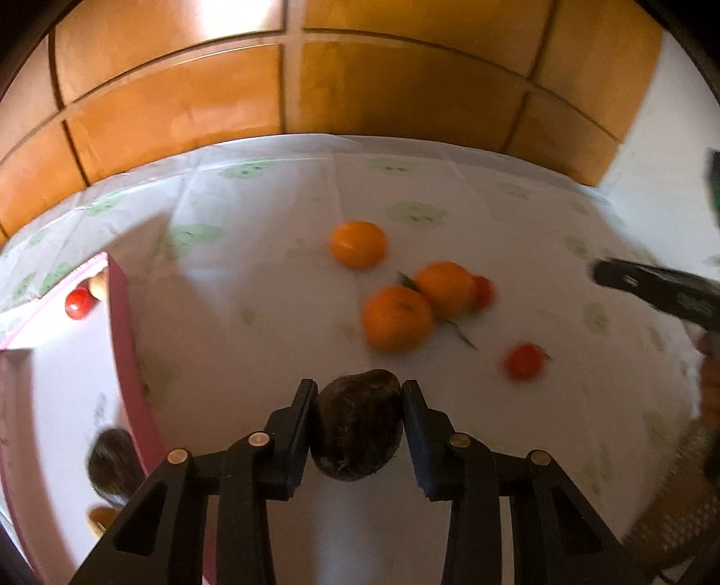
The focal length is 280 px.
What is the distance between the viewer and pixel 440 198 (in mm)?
269

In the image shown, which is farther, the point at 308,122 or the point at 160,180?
the point at 308,122

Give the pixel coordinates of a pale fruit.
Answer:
(99,285)

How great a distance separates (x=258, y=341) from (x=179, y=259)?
0.340 ft

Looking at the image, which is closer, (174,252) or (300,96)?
(174,252)

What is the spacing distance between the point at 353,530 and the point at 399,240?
8.20 inches

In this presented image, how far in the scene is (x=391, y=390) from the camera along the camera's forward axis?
0.342 ft

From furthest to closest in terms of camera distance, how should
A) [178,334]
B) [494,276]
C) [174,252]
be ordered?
[494,276] > [174,252] > [178,334]

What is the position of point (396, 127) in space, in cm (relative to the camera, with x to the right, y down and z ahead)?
(5.8, -28.2, 34.6)

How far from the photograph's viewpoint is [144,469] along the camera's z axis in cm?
8.1

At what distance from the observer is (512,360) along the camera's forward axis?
160 millimetres

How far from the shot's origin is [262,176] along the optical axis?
251mm

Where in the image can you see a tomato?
[80,303]

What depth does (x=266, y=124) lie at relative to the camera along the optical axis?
1.013 feet

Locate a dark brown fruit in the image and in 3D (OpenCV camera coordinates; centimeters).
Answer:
(358, 428), at (0.0, 4.0, 9.1)

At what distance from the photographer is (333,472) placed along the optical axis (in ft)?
0.282

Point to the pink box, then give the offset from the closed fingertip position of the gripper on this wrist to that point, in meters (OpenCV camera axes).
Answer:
(124, 342), offset (-0.143, -0.017, -0.007)

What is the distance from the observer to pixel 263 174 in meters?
0.254

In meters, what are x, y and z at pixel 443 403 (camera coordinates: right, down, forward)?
(0.051, 0.054, 0.153)

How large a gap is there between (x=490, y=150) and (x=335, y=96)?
0.286 metres

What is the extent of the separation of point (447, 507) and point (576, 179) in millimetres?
718
